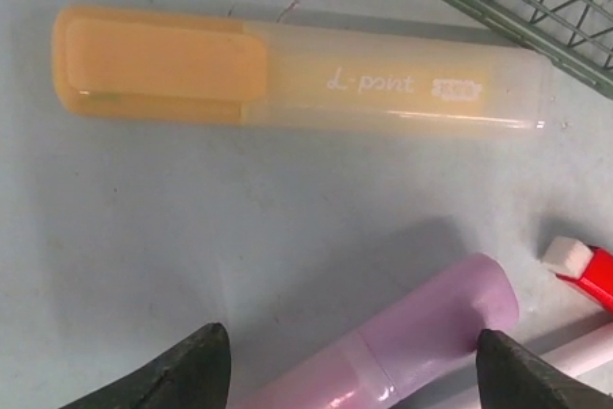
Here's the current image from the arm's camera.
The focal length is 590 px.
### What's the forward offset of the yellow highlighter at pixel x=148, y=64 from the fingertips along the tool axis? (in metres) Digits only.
0.030

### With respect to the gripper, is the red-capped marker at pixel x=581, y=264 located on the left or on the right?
right

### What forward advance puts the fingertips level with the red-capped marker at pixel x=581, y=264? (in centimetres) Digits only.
2.2

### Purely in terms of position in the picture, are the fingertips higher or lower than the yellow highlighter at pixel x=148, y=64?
lower

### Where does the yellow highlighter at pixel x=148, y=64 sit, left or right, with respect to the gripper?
left

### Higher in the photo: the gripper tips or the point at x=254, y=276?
the point at x=254, y=276

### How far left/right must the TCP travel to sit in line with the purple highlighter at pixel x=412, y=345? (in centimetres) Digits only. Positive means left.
-1.6

